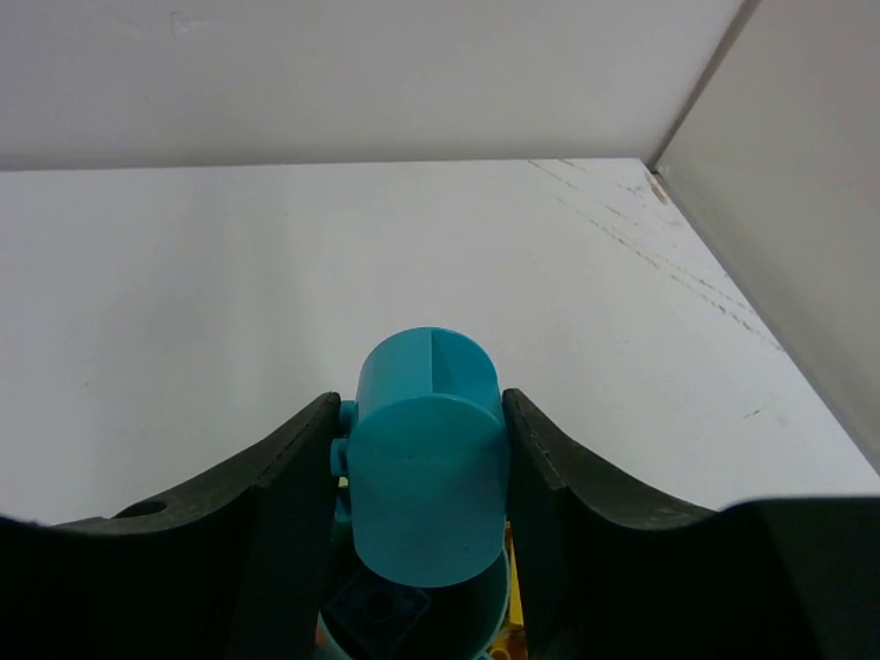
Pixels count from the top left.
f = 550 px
1. The gripper tips — how far from the teal cylindrical lego at (425, 468) (meters)? Leave out the unit.
0.028
